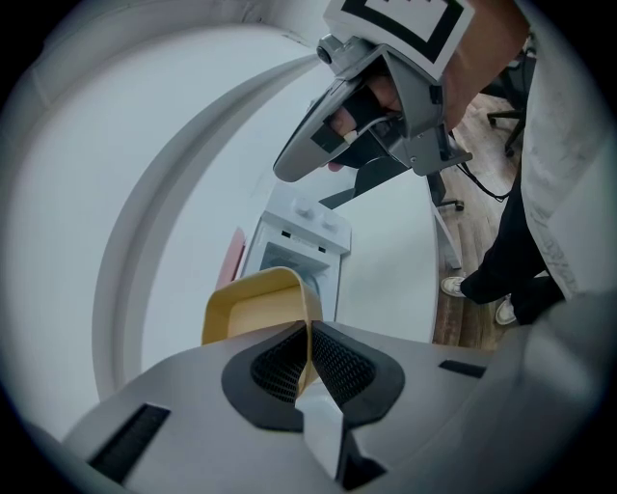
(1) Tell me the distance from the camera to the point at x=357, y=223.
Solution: 0.416 m
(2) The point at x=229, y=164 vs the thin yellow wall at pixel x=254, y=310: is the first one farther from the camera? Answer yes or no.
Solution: yes
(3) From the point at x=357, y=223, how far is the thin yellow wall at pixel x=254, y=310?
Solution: 0.360 m
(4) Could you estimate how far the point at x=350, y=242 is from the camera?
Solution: 0.409 m
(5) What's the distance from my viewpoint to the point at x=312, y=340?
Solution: 0.098 m
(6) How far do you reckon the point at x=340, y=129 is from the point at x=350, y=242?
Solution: 0.347 m
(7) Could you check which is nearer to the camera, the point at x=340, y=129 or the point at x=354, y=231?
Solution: the point at x=340, y=129
